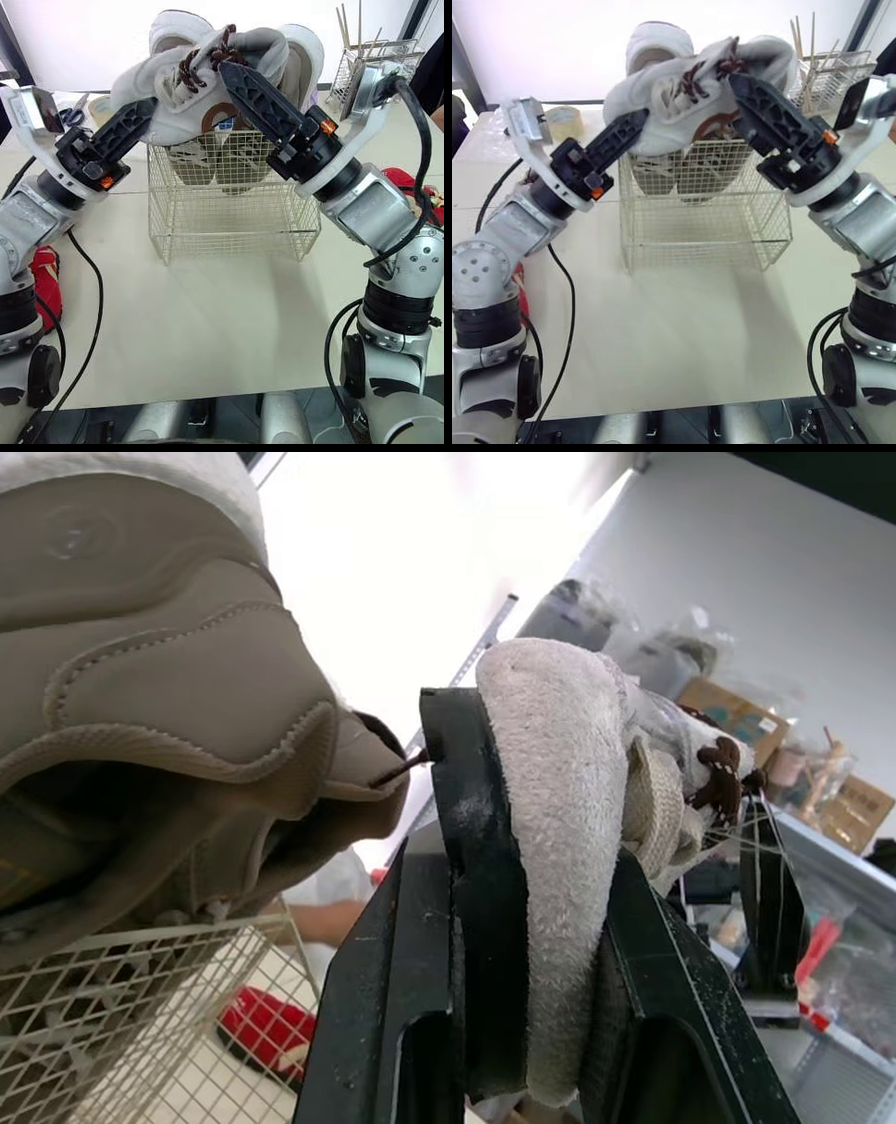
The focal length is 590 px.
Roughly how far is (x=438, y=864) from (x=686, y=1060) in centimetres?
3.5

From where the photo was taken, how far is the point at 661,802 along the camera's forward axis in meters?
0.100

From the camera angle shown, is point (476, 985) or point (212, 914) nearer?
point (476, 985)

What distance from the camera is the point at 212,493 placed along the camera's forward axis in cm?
14.4

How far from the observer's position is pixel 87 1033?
0.731ft

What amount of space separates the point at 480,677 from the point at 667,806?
41mm

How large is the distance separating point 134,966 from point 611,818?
0.221 m

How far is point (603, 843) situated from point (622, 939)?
11 mm

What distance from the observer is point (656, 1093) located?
0.060 m

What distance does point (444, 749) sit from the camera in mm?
77

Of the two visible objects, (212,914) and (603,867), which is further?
(212,914)

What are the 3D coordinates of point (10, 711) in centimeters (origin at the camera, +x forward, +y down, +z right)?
(10.1, -1.3, -7.6)

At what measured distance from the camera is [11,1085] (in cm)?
19.7

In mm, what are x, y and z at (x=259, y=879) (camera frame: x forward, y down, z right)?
(240, 38, -78)

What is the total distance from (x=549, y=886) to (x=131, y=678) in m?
0.087

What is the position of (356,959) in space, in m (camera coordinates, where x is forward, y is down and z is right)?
(0.064, 0.019, -0.010)

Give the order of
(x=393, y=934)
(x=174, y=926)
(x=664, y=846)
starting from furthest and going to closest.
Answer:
(x=174, y=926)
(x=664, y=846)
(x=393, y=934)

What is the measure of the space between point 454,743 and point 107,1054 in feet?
0.802

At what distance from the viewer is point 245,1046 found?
527mm

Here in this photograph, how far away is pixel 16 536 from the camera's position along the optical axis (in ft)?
0.368

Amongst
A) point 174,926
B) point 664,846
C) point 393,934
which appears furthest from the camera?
point 174,926

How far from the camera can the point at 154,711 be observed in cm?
10.9
